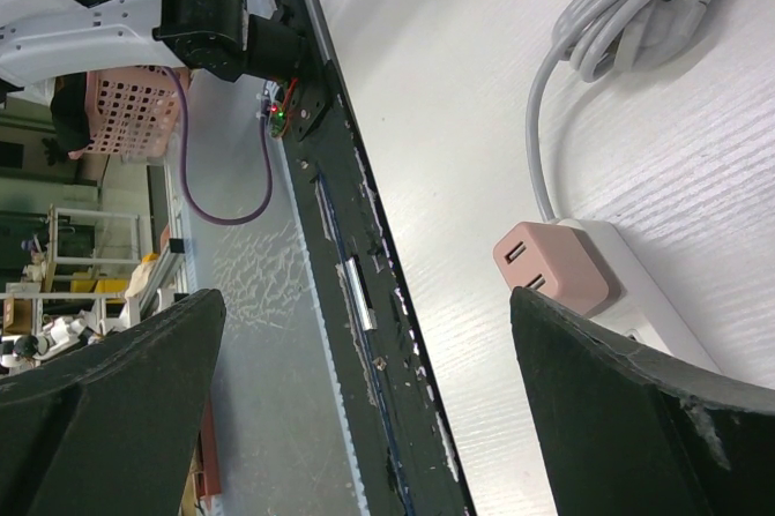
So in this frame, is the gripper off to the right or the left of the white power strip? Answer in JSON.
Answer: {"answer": "left"}
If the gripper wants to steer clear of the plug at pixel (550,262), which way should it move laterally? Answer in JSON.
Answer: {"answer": "left"}
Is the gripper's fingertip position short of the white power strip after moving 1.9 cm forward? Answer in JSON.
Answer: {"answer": true}
